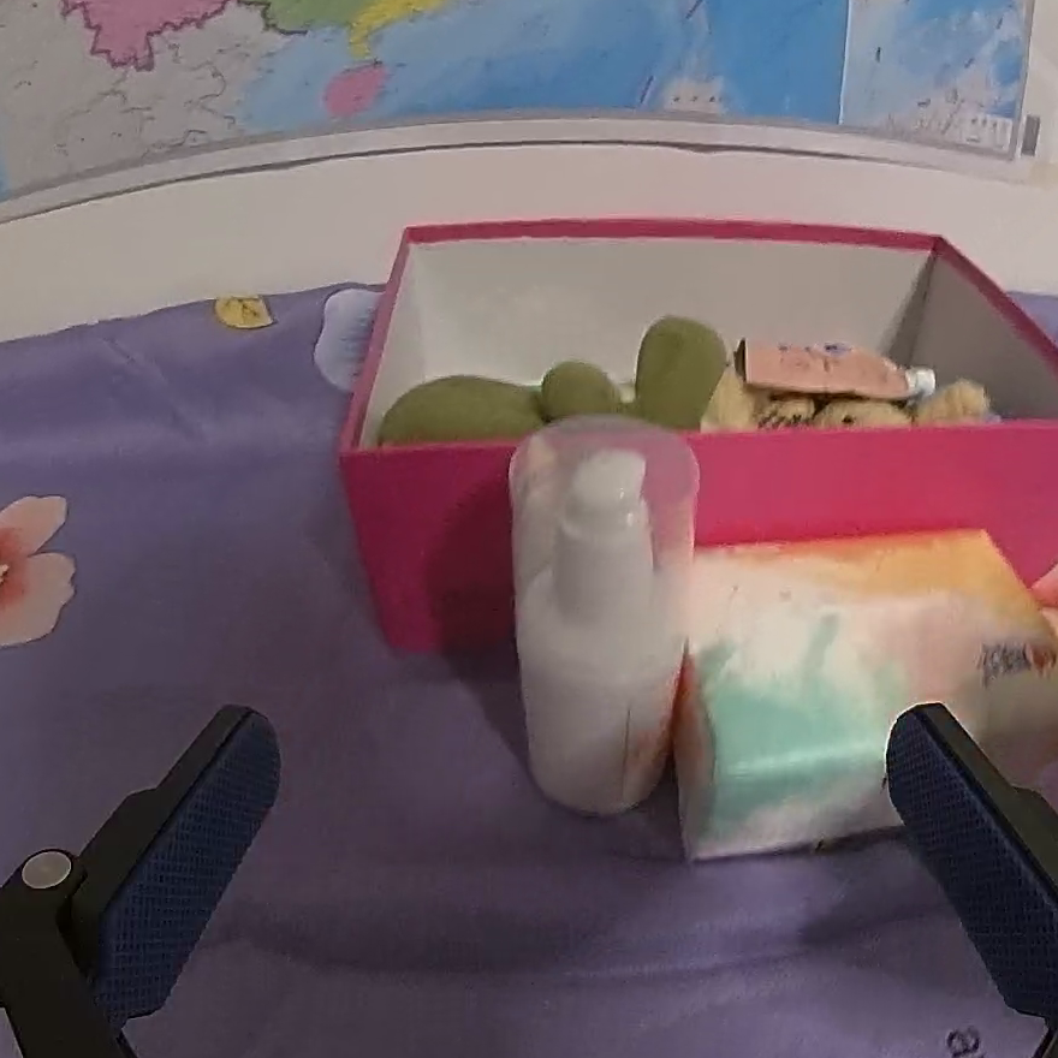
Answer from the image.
If the items were listed from top to bottom as they appear in the image, would the green soft toy come after the white pump bottle at (596, 616)? no
After a quarter turn to the left, which edge would the pink box at (736, 494) be closer to, the top or bottom? top
Because of the pink box at (736, 494), which side of the frame is the risky lane, right or left? right
